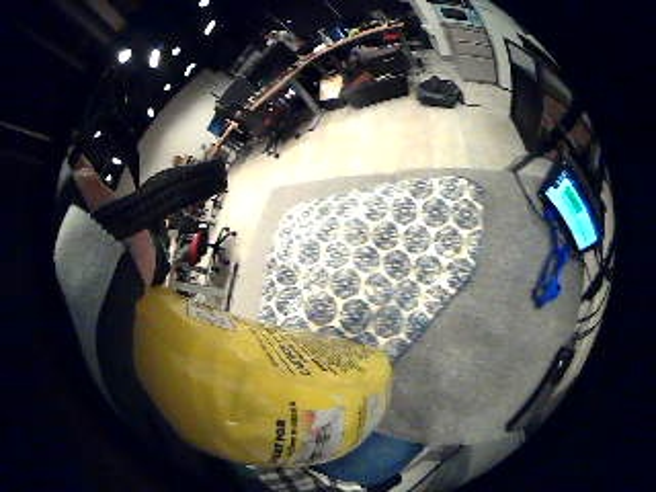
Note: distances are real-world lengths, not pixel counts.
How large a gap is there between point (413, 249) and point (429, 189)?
8.2cm

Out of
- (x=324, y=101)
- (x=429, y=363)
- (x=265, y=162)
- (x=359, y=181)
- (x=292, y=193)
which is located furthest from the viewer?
(x=265, y=162)

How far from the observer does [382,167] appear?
3.072 feet

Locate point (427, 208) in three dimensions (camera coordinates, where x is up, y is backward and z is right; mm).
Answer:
(37, -178, 122)

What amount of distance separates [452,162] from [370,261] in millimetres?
908

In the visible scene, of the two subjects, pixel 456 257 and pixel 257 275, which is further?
pixel 257 275

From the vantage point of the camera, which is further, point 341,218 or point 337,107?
point 337,107

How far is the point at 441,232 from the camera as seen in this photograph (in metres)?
0.166

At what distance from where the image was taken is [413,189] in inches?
7.43

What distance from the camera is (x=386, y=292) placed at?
173 millimetres

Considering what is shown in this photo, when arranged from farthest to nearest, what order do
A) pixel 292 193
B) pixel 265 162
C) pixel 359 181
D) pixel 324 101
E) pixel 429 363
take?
pixel 265 162 → pixel 324 101 → pixel 292 193 → pixel 359 181 → pixel 429 363

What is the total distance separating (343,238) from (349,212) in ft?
0.128

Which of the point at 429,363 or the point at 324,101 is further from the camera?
the point at 324,101

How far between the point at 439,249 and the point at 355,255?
0.107m

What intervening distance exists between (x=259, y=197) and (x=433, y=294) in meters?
2.021

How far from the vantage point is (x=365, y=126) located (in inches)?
44.63

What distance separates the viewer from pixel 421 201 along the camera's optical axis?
0.183 m

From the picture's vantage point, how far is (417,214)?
0.605 feet

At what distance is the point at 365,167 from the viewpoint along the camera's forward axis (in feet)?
3.320

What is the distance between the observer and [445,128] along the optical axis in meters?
0.728

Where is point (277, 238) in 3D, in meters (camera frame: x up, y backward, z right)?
(-0.003, -0.259, -0.095)

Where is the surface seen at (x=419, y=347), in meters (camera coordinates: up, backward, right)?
(-0.140, -0.152, 0.110)

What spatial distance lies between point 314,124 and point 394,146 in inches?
46.93
